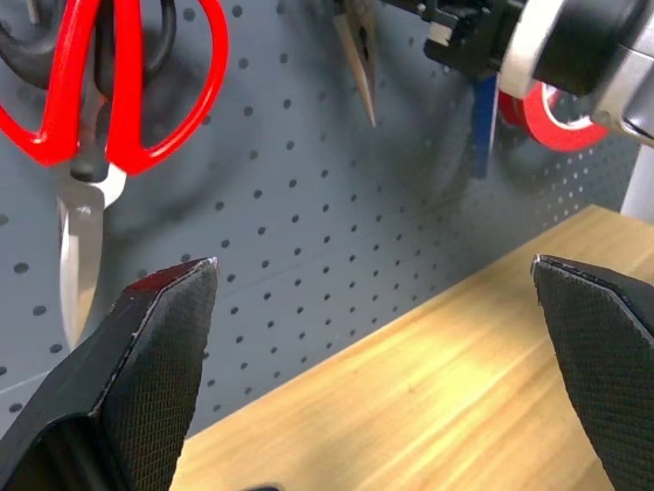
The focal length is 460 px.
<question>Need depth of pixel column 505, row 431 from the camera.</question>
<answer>31.2 cm</answer>
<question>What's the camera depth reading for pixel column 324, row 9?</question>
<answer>24.5 cm</answer>
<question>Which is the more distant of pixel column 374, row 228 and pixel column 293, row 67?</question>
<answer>pixel column 374, row 228</answer>
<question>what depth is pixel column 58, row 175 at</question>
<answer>17.9 cm</answer>
